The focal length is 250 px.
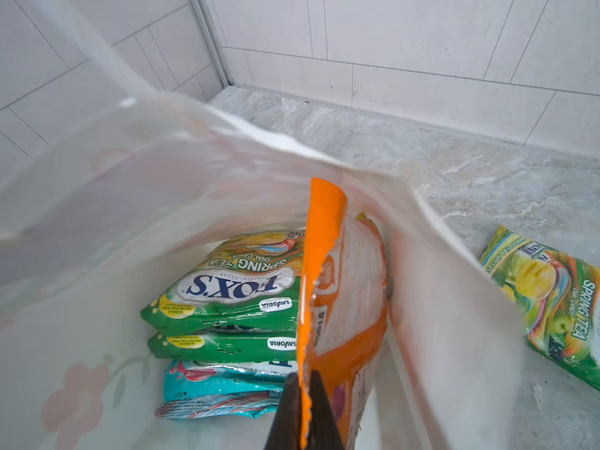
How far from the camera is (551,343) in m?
0.238

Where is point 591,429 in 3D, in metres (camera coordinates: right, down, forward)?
(0.267, 0.173, 0.216)

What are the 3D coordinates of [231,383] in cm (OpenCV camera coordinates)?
(-5.7, 12.3, 20.3)

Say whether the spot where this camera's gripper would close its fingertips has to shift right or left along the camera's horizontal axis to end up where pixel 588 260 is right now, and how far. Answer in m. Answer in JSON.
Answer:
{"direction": "right", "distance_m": 0.352}

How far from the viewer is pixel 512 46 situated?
380 millimetres

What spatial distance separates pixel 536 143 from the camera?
1.433 ft

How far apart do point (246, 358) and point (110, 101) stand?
637 mm

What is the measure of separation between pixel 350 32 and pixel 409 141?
0.732 feet

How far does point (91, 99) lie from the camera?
55.1 centimetres

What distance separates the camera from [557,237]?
0.325 m

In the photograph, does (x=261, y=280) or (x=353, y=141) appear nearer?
(x=261, y=280)

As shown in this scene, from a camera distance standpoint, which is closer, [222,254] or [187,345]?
[187,345]

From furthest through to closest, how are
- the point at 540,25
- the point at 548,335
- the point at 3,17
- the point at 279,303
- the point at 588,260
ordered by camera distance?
the point at 3,17 > the point at 540,25 > the point at 588,260 > the point at 548,335 > the point at 279,303

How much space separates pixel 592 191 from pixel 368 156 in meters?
0.316

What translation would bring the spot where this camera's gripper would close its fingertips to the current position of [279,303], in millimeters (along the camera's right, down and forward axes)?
(-16, 1, 102)

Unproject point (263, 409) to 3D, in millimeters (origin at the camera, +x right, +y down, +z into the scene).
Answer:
(-30, 144, 202)

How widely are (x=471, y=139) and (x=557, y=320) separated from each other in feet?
1.019

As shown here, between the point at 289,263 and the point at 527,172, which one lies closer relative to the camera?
the point at 289,263

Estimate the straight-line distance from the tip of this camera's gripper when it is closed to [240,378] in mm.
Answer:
139

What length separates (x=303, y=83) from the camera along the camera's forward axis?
2.082 ft

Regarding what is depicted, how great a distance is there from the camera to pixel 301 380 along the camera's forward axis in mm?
76

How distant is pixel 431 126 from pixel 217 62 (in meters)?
0.586

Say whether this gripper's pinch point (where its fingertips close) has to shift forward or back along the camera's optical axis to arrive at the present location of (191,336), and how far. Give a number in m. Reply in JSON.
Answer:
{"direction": "forward", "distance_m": 0.111}

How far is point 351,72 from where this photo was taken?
54.8 centimetres

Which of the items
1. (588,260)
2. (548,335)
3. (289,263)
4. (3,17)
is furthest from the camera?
(3,17)

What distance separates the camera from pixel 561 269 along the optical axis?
27.4 centimetres

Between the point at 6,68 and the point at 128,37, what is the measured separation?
0.215 metres
